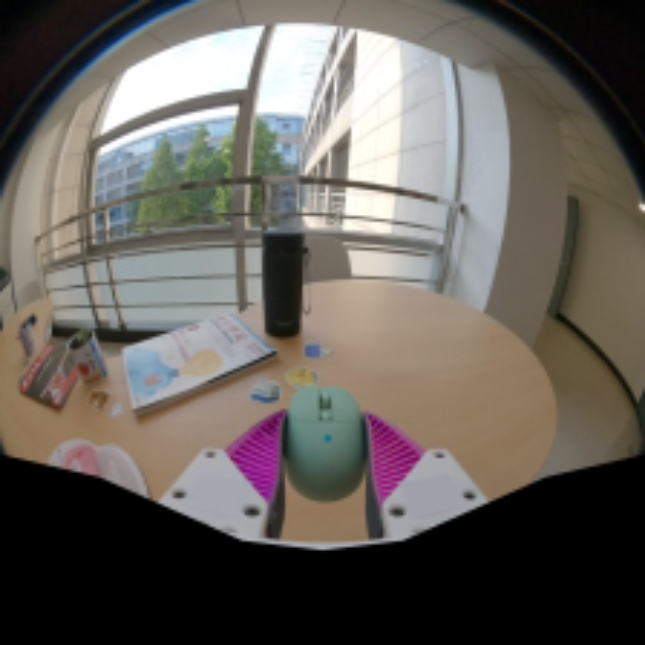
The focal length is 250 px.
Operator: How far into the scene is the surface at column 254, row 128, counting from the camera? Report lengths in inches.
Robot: approximately 50.1 inches
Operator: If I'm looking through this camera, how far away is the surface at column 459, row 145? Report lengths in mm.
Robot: approximately 1353 millimeters
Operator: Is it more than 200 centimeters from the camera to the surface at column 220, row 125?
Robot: no
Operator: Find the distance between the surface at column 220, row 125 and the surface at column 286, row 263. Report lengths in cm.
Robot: approximately 152.4 centimeters
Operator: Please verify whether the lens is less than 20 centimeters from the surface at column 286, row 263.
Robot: no
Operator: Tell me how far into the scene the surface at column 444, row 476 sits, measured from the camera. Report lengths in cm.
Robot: approximately 7.6 centimeters
